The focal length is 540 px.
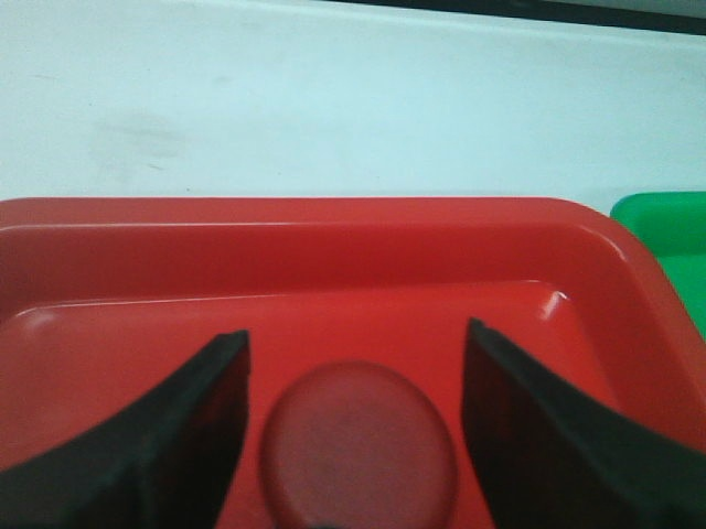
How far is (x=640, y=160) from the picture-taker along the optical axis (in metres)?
0.309

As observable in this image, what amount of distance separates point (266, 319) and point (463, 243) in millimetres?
82

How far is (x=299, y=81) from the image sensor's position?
0.963 feet

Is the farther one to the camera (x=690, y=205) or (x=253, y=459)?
(x=690, y=205)

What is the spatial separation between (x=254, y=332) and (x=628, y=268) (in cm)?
14.5

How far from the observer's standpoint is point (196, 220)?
0.185 m

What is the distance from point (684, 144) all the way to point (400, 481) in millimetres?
309

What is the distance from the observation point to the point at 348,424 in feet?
0.360

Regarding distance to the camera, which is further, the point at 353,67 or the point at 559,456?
the point at 353,67

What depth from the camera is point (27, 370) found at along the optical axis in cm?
17.4

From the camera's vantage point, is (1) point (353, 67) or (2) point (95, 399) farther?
(1) point (353, 67)

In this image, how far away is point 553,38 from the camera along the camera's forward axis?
0.373 m

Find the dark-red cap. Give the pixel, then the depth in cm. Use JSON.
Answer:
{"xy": [360, 457], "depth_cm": 10.6}

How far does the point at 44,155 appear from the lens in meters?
0.230

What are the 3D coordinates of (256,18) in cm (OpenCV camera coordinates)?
(-5.7, -13.1, 32.1)

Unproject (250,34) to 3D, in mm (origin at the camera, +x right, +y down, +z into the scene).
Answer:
(-59, -117, 310)

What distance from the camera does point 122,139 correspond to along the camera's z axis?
9.61 inches

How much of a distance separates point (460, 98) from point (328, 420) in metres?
0.244
